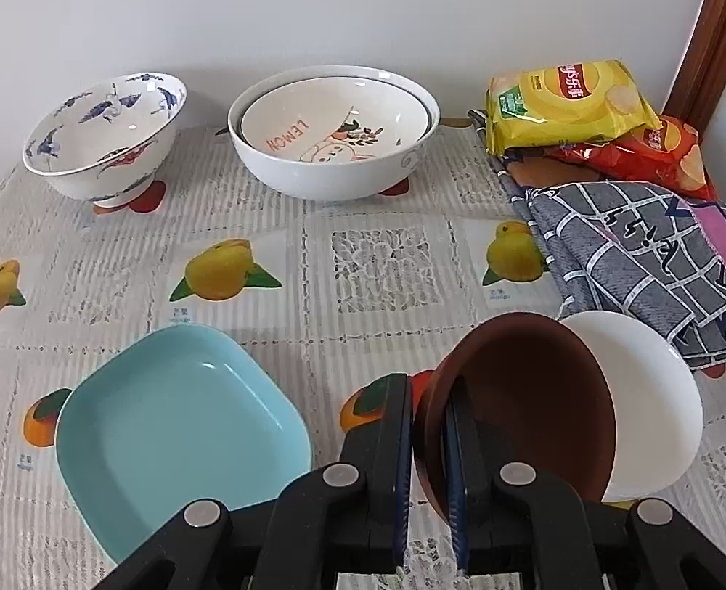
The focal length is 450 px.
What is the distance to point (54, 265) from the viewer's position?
345mm

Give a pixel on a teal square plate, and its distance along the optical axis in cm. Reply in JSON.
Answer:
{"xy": [178, 424], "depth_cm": 25.6}

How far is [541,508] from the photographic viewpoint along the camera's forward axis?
0.064 metres

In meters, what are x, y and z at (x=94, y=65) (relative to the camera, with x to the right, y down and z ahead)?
(-0.326, -0.257, 0.402)

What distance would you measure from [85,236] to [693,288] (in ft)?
1.839

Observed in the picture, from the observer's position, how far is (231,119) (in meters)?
0.372

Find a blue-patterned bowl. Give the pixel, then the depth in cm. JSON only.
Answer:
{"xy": [105, 133], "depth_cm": 42.2}

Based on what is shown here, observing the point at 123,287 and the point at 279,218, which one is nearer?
the point at 123,287

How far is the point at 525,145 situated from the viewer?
41.9 cm

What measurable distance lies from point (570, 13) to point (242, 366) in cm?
53.4

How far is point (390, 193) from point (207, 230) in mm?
172

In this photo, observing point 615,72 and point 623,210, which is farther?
point 615,72

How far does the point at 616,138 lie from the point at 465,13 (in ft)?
0.735

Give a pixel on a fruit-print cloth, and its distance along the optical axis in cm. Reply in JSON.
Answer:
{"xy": [388, 264], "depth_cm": 35.5}

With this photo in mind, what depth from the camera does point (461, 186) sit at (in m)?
0.423

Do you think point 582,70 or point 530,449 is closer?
point 530,449

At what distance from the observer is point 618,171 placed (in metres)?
0.415

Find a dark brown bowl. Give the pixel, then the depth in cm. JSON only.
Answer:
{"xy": [526, 409], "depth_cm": 12.9}

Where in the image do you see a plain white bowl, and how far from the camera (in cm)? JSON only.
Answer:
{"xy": [657, 402], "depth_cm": 23.8}

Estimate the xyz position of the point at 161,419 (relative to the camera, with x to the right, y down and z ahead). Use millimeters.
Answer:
(-129, 79, 255)

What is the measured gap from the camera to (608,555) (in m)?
0.058

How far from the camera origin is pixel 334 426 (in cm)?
27.4
